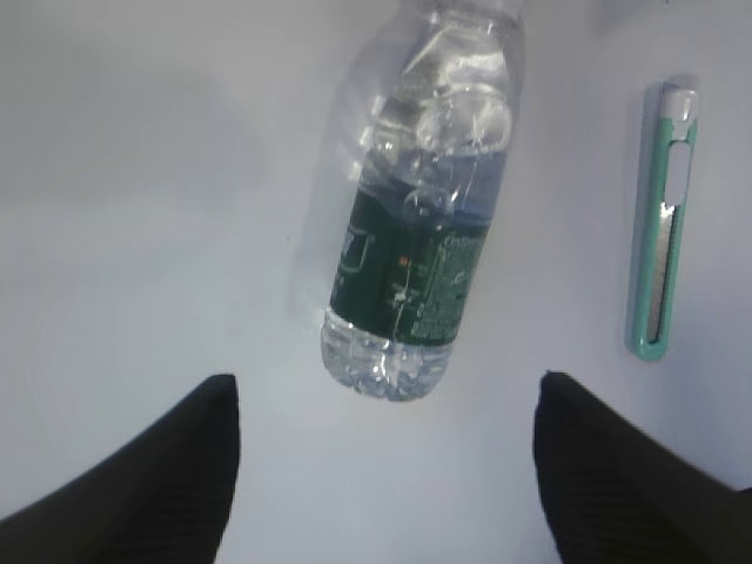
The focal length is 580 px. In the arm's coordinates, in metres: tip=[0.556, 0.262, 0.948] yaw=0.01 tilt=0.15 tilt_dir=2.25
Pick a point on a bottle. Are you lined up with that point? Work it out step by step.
Bottle: at (421, 214)
Spot straight below the gripper: (409, 270)
Offset right in the picture ≈ 0.004 m
Offset up in the picture ≈ 0.023 m
Picture right, in the arm's axes = (cos(yaw), sin(yaw)) = (cos(0.01), sin(0.01)) = (1.000, 0.010)
Picture up, in the arm's axes = (-sin(yaw), cos(yaw)) = (-0.010, 1.000)
Move = offset right × picture right + offset up × picture up = 0.004 × (1.000, 0.010) + 0.023 × (-0.010, 1.000) = (0.004, 0.023) m
Goal = tip + move = (0.556, 0.262) + (0.004, 0.023) = (0.560, 0.285) m
Distance to move = √(0.004² + 0.023²) = 0.023 m
Lined up (within 0.02 m)? 0.023 ≥ 0.02, so no
